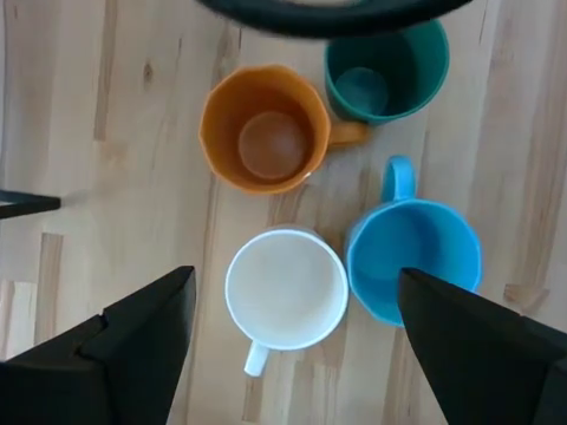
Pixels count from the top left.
[request] If I crop the image to keep only what lies left of the gripper, will the dark green cup still be in the crop?
[reply] No
[request] Turning the photo upside down by flipping it top to bottom, on which side would the dark green cup appear, left or right?
[reply] Right
[request] Counting the light blue mug @ (410, 234) and the orange mug @ (268, 133), how many lie further left in the image than the orange mug @ (268, 133): none or one?
[reply] None
[request] If someone wants to set a spoon beside the light blue mug @ (410, 234) on the side opposite the gripper, which side, right or left, in the camera's view should they use?
[reply] Right
